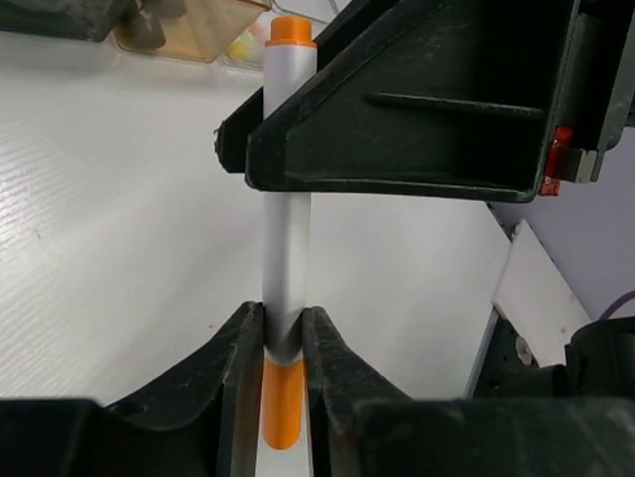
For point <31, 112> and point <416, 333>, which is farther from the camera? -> point <416, 333>
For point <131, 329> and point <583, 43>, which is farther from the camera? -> point <131, 329>
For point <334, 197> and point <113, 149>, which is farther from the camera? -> point <334, 197>
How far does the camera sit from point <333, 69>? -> about 12.1 centimeters
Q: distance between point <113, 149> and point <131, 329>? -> about 10.1 centimeters
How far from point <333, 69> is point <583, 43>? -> about 7.1 centimeters
